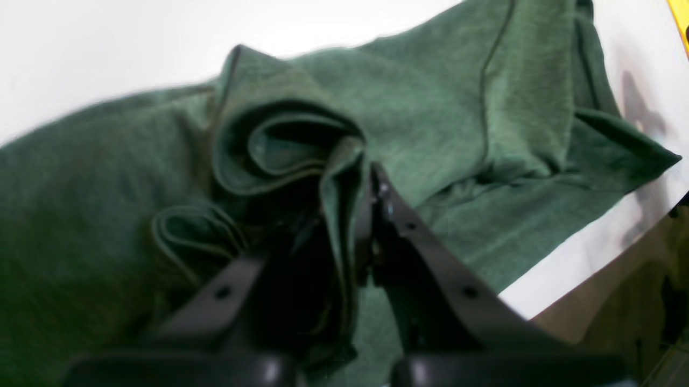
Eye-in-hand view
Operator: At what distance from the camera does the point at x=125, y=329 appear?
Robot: 11.2cm
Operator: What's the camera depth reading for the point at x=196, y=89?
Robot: 13.3cm
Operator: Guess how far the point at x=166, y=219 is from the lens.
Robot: 11.4cm
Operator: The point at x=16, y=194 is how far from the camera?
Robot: 10.4cm
